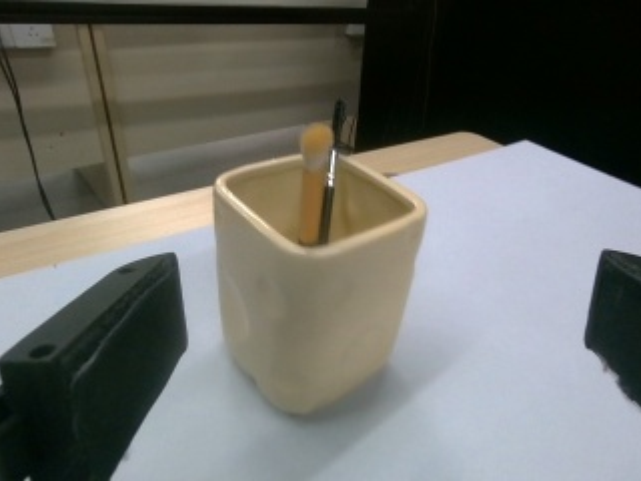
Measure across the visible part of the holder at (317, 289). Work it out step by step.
Real span ≈ 9.5 cm
Edge pixels: (219, 284), (407, 284)
Apparent span = 407 - 219 = 188 px
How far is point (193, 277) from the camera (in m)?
0.312
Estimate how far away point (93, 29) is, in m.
1.140
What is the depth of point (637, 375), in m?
0.080
